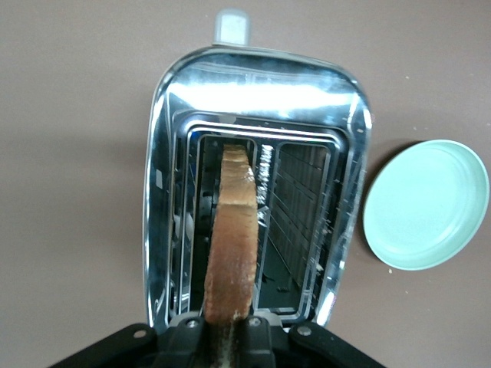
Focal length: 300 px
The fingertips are 23.0 centimeters off the table.
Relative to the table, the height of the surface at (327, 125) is 18.4 centimeters.
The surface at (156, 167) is 17.9 centimeters above the table.
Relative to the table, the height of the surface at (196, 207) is 17.8 centimeters.
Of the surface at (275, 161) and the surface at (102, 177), the surface at (102, 177) is lower.
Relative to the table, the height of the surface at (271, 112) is 18.4 centimeters.
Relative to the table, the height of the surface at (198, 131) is 18.1 centimeters.
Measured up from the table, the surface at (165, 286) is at 18.1 centimeters.
